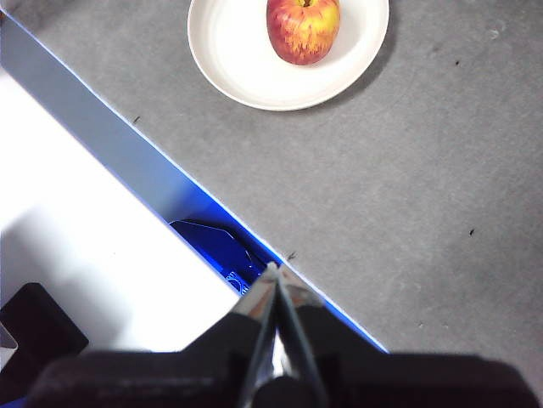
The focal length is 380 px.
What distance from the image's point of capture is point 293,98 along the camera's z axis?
0.385 m

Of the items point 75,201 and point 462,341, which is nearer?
point 462,341

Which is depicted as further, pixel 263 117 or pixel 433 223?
pixel 263 117

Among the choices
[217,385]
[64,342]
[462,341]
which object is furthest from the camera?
[64,342]

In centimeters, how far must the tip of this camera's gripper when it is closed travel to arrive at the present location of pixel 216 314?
23.8

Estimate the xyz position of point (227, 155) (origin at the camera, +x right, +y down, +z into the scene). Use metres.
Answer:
(-0.051, -0.048, 0.386)

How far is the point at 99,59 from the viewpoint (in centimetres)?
42.6

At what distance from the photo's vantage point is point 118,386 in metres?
0.052

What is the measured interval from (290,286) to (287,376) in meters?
0.039

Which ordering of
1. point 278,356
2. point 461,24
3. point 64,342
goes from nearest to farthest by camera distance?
point 278,356 < point 64,342 < point 461,24

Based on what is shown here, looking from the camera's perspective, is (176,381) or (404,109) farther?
(404,109)

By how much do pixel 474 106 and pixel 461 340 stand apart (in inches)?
8.40

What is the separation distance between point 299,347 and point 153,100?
0.375 meters

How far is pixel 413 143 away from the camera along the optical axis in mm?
365

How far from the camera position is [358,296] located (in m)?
0.343

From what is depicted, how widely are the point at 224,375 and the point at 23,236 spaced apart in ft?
1.380

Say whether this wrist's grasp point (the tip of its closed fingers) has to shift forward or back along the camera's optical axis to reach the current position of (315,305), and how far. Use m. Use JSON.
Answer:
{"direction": "back", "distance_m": 0.032}

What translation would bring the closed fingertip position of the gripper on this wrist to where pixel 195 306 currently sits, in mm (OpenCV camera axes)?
(-77, 70, 222)

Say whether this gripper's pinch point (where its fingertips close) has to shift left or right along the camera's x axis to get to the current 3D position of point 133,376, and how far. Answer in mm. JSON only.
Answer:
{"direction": "left", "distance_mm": 20}

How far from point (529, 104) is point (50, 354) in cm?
50.1

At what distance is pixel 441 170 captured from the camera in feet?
1.169

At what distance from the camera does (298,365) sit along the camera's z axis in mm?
91

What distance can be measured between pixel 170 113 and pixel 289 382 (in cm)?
37.2

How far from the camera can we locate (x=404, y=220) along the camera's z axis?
35.2 cm

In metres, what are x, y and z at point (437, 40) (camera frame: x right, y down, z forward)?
(0.158, -0.161, 0.383)

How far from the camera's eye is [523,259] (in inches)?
13.08

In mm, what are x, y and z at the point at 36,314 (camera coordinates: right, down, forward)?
(-230, 107, 365)
